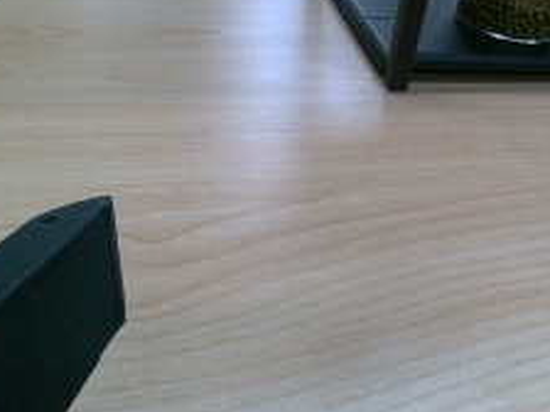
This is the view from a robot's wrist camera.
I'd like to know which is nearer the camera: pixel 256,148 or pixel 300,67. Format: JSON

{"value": "pixel 256,148"}

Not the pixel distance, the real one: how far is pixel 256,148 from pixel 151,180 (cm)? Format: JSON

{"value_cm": 4}

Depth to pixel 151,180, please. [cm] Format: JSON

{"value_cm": 20}

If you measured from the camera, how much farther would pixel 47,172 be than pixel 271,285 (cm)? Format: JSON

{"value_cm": 4}

